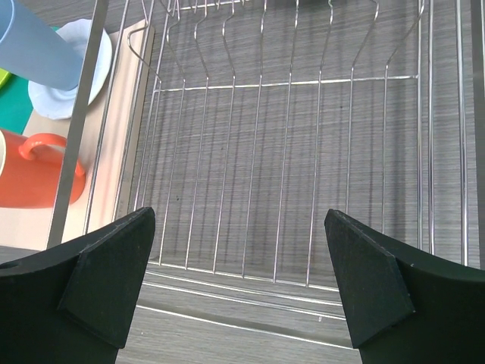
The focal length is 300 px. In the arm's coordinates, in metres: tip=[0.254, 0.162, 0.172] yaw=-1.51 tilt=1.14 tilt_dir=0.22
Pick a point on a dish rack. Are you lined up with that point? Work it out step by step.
Dish rack: pixel (292, 110)
Where the gripper would land if it went straight down: (292, 235)
Offset right in the image ≈ 0.005 m
Offset up in the image ≈ 0.132 m
Image right, in the arm's axes = (cos(yaw), sin(yaw)) = (cos(-1.51), sin(-1.51)) = (0.061, -0.998)
Image up, in the arm's axes = (-sin(yaw), cos(yaw)) = (0.998, 0.061)
Move = offset right * image right + offset up * image up = 0.005 * (0.061, -0.998) + 0.132 * (0.998, 0.061) = (0.132, 0.003) m
Target = tip + move = (0.254, 0.162) + (0.132, 0.003) = (0.386, 0.165) m
Distance to move = sqrt(0.132^2 + 0.003^2) = 0.132 m
Lined up (within 0.02 m)? 0.132 >= 0.02, so no
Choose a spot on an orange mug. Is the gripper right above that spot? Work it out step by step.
Orange mug: pixel (31, 164)
Where the gripper would land if it went straight down: (292, 235)
Offset right in the image ≈ -0.249 m
Offset up in the image ≈ 0.068 m
Image right, in the arm's axes = (cos(yaw), sin(yaw)) = (cos(-1.51), sin(-1.51)) = (0.061, -0.998)
Image up, in the arm's axes = (-sin(yaw), cos(yaw)) = (0.998, 0.061)
Move = offset right * image right + offset up * image up = -0.249 * (0.061, -0.998) + 0.068 * (0.998, 0.061) = (0.053, 0.253) m
Target = tip + move = (0.254, 0.162) + (0.053, 0.253) = (0.307, 0.415) m
Distance to move = sqrt(0.053^2 + 0.253^2) = 0.258 m
Lined up (within 0.02 m)? 0.258 >= 0.02, so no
